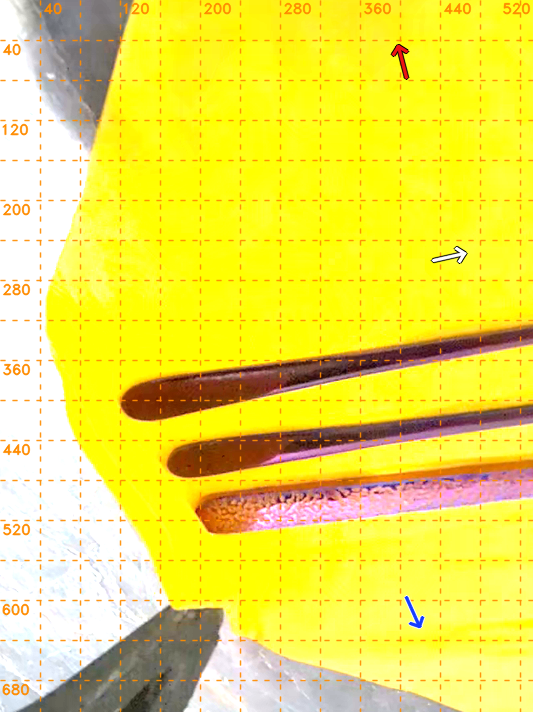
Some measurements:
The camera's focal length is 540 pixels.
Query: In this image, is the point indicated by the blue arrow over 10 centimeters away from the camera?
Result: Yes
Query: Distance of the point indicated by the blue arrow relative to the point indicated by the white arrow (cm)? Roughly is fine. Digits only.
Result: 13
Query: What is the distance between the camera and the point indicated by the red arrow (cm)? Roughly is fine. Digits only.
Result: 11
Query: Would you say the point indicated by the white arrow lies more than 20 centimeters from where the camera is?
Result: No
